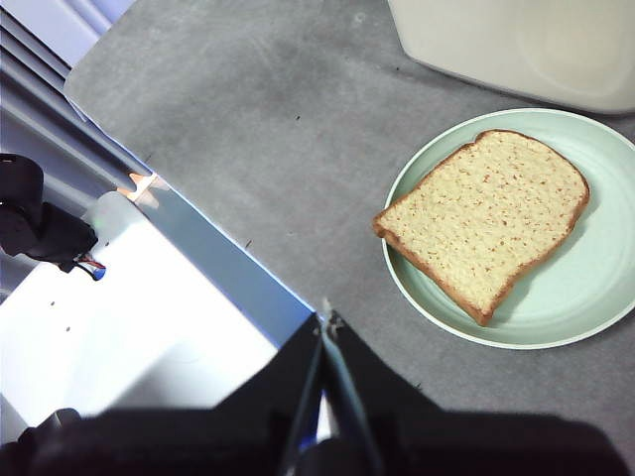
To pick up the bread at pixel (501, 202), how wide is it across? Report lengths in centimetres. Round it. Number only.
14
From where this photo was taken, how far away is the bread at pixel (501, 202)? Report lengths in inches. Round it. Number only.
13
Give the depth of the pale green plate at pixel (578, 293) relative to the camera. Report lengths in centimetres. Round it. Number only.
32
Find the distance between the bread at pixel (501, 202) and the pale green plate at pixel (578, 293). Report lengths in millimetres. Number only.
83
